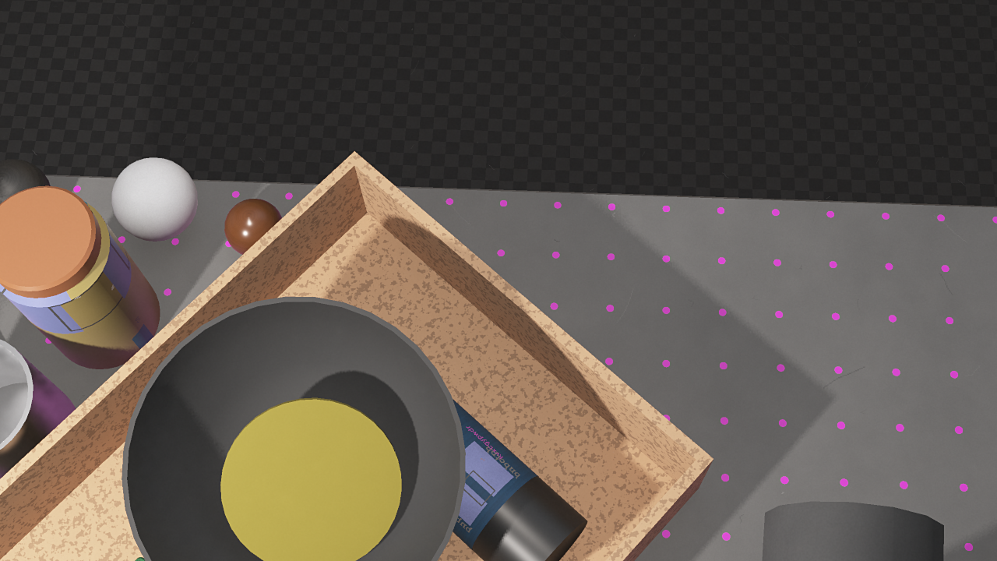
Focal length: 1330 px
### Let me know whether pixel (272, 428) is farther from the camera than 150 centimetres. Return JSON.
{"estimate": false}

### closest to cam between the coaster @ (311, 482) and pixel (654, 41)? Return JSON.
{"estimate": "coaster @ (311, 482)"}

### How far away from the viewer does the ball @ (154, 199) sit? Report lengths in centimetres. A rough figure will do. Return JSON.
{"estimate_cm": 87}

